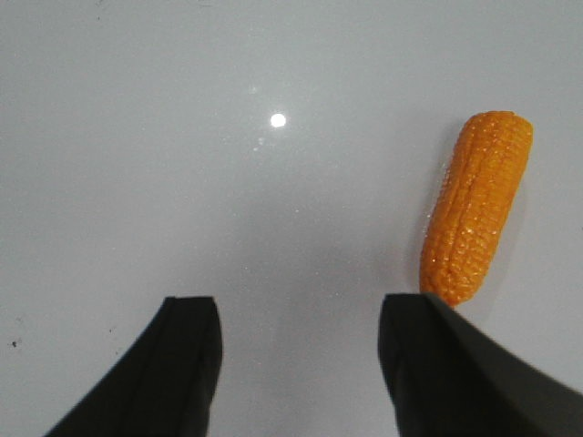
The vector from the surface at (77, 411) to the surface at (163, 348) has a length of 19 mm.
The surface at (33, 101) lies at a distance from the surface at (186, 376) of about 358 mm.
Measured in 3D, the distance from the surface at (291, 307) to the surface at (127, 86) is 220 mm.
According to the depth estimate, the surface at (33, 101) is 363 mm from the camera.
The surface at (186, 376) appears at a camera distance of 80 mm.
